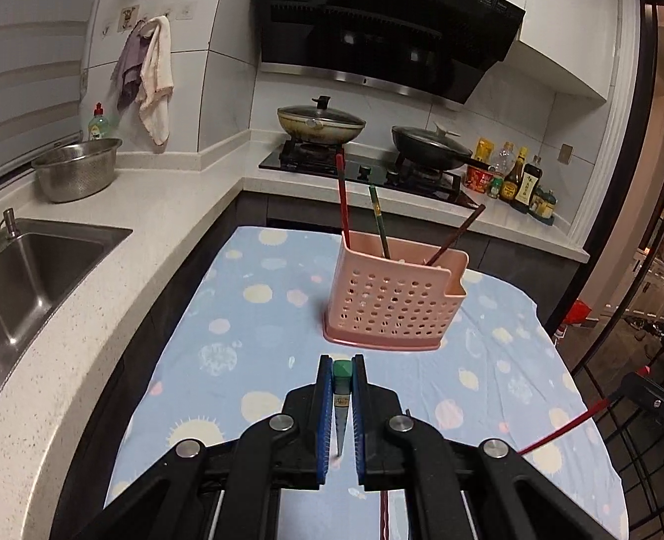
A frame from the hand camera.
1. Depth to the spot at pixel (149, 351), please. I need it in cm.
39.1
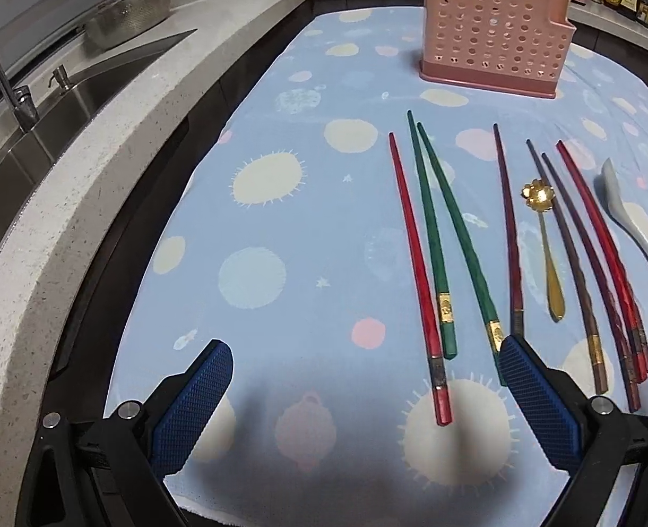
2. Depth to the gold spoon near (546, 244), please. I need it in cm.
19.8
